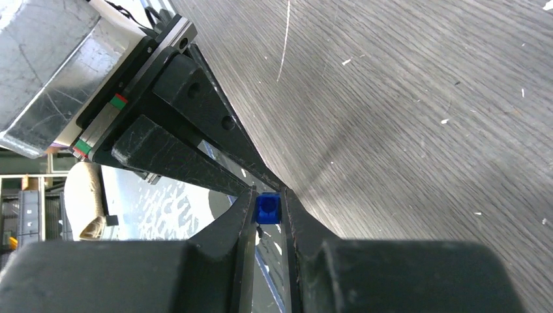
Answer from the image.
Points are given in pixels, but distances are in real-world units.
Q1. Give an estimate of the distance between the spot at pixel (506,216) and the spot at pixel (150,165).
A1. 16.6 centimeters

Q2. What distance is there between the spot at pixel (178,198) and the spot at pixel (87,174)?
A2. 69.8 centimeters

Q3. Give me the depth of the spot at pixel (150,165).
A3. 12.8 centimeters

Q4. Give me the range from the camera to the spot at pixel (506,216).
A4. 13.0 centimeters

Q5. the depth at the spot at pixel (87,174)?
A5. 92.0 centimeters

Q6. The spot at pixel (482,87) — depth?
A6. 13.7 centimeters

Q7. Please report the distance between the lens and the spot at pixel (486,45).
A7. 13.6 centimeters

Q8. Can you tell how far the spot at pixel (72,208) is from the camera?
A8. 90.8 centimeters

